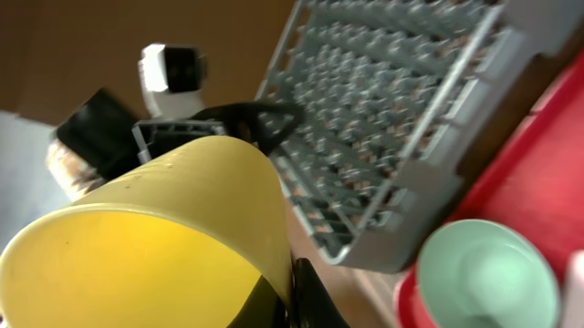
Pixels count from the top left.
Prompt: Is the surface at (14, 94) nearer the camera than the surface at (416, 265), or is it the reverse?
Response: The surface at (416, 265).

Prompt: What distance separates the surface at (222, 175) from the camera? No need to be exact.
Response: Approx. 10 cm.

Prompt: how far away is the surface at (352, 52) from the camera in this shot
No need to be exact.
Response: Approx. 57 cm.

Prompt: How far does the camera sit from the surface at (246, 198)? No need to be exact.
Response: Approx. 9 cm.

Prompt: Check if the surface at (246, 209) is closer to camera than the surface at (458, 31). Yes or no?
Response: Yes.

